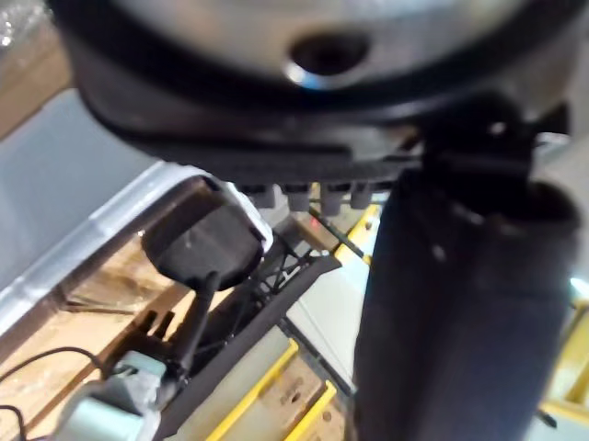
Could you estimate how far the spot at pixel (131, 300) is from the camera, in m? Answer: 0.452 m.
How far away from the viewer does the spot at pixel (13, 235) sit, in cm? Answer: 31.8 cm.
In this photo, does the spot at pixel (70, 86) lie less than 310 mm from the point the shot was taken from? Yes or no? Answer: No.
